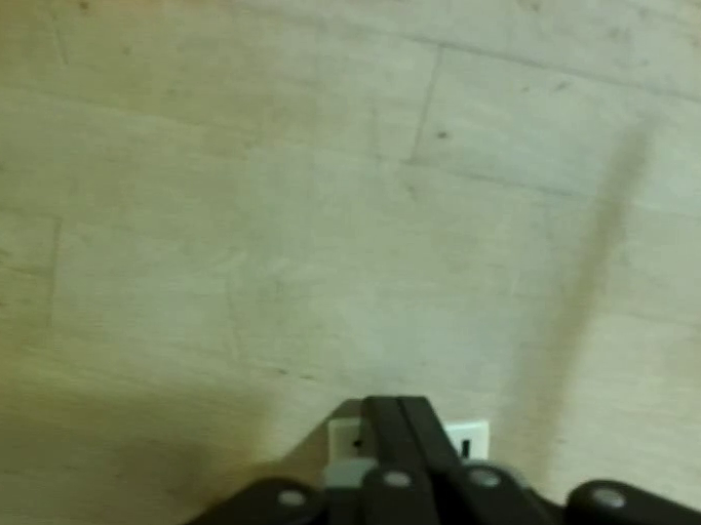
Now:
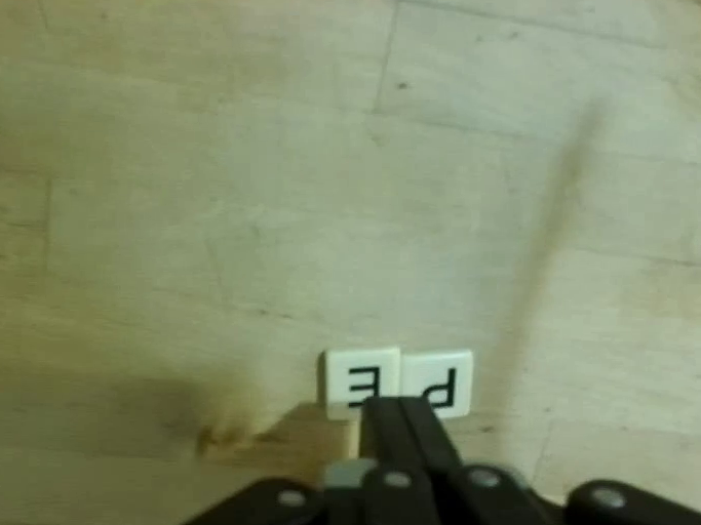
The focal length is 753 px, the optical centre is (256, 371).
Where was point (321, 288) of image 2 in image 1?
[347, 348]
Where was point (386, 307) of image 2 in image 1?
[416, 370]
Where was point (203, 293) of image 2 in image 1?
[220, 350]
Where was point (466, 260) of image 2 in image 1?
[503, 323]
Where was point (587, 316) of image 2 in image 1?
[630, 385]
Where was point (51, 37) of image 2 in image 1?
[69, 71]
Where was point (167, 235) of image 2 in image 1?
[184, 286]
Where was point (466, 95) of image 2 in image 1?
[509, 148]
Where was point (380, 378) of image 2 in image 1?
hidden
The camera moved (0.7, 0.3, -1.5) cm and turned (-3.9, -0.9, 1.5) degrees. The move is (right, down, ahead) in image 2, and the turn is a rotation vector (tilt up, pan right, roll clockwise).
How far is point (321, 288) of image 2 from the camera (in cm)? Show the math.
Same point in image 1: (347, 348)
Lens distortion: small
Corrected for the turn = (347, 348) rotated by (3.9, 0.9, -1.5) degrees = (358, 294)
Disparity in x = 358 - 321 = 37 px
Pixels from centre = 358 - 256 = 102 px
Depth = (focal length × move right - pixels from centre × move ahead) / disparity = (753 × 0.7 - 102 × (-1.5)) / 37 = (527.1 - (-153)) / 37 = 680.1 / 37 = 18.4 cm
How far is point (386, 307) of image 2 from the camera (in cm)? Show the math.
Same point in image 1: (416, 370)
Lens distortion: small
Corrected for the turn = (416, 370) rotated by (3.9, 0.9, -1.5) degrees = (428, 314)
Disparity in x = 428 - 386 = 42 px
Pixels from centre = 428 - 256 = 172 px
Depth = (focal length × move right - pixels from centre × move ahead) / disparity = (753 × 0.7 - 172 × (-1.5)) / 42 = (527.1 - (-258)) / 42 = 785.1 / 42 = 18.7 cm
